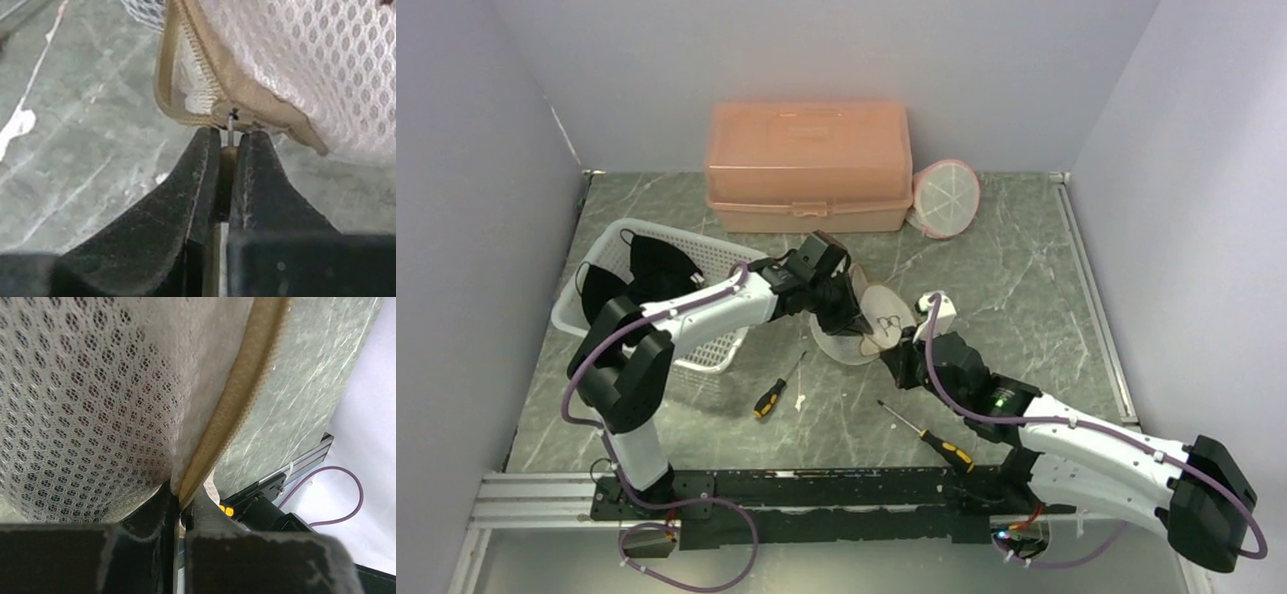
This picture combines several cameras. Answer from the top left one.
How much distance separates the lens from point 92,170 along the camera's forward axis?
0.967 feet

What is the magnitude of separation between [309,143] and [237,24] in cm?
3.4

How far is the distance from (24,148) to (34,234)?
39mm

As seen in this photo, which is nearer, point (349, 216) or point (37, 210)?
point (349, 216)

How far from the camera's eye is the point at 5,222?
31.0 centimetres

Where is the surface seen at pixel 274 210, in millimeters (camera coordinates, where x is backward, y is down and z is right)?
(-95, 9, 11)

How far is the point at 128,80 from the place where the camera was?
0.292 m

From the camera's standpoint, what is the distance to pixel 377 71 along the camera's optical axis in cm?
15.8

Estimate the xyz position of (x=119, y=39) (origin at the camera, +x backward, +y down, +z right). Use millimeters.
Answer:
(-296, -49, -35)

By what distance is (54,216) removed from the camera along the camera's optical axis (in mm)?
300

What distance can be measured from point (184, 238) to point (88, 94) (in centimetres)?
22.3

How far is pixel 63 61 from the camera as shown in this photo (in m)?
0.307

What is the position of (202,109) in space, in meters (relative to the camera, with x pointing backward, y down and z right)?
(-0.152, -0.009, 0.001)

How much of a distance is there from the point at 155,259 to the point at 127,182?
0.691 ft

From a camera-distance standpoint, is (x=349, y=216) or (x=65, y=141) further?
(x=65, y=141)

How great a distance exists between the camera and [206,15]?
0.147 metres

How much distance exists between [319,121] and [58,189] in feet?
0.574

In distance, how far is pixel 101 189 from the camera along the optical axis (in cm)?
29.2

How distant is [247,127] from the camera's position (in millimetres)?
148

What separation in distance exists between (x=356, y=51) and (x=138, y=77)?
0.487 ft
